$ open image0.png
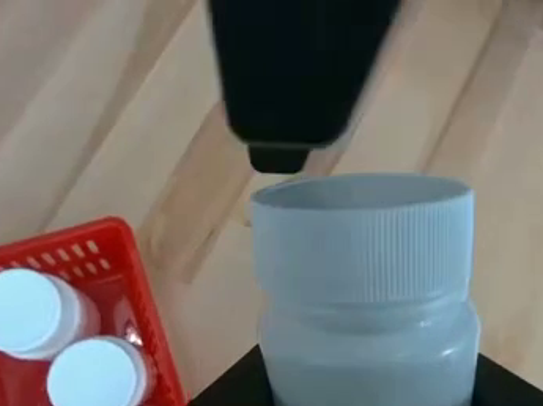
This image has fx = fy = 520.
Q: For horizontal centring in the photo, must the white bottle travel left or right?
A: Right.
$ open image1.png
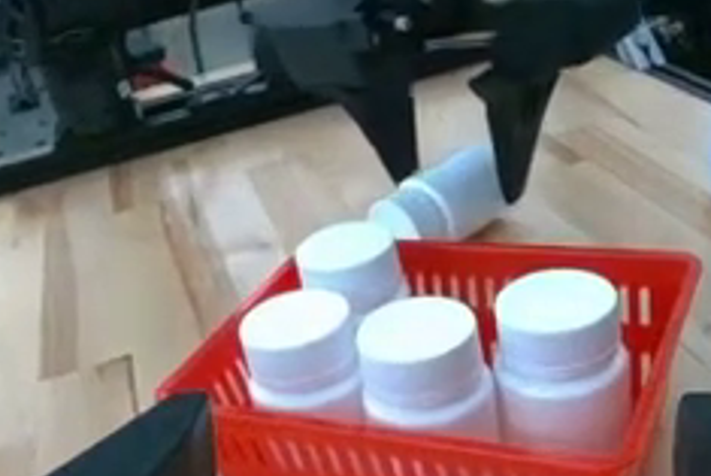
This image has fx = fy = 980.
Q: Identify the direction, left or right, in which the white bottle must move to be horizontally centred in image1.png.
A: Left.
